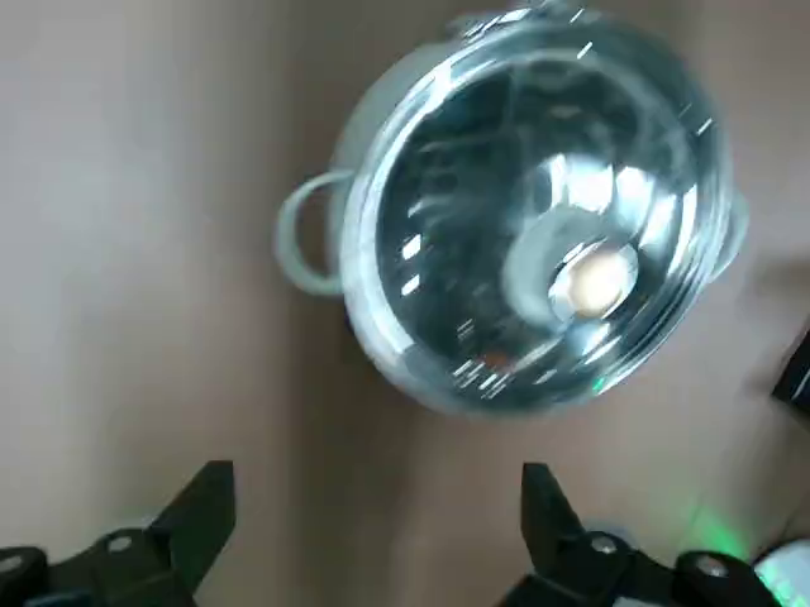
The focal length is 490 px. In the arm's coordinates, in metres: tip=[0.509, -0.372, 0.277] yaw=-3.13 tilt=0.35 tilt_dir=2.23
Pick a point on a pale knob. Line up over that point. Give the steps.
Pale knob: at (592, 281)
Spot straight below the gripper: (342, 301)
Offset right in the picture ≈ 0.132 m
Offset up in the picture ≈ 0.017 m
Picture right, in the arm's axes = (cos(yaw), sin(yaw)) = (cos(-3.13), sin(-3.13)) = (-1.000, -0.012)
Picture up, in the arm's axes = (-sin(yaw), cos(yaw)) = (0.012, -1.000)
Move = offset right × picture right + offset up × picture up = 0.132 × (-1.000, -0.012) + 0.017 × (0.012, -1.000) = (-0.132, -0.019) m
New position = tip + move = (0.509, -0.372) + (-0.132, -0.019) = (0.377, -0.391) m
Length of the move = √((-0.132)² + (-0.019)²) = 0.133 m
Lined up before the move (within 0.02 m)? 0.133 ≥ 0.02, so no
